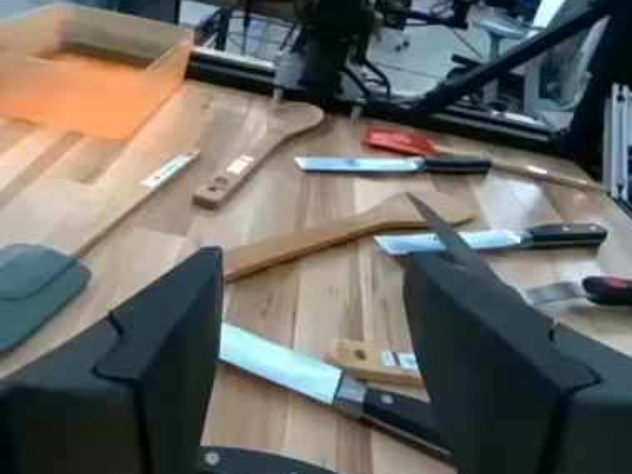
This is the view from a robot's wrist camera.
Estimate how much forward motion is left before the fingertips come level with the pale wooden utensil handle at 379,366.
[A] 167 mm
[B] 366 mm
A
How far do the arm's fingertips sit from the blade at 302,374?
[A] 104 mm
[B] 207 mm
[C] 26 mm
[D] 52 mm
B
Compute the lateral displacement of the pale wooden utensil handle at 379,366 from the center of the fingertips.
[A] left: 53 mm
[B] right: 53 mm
B
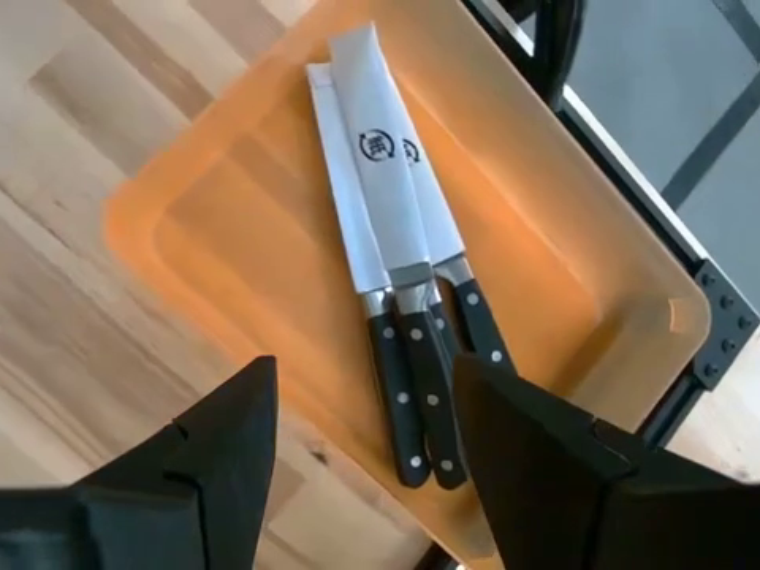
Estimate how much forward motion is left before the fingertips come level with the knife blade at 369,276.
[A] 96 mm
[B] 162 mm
B
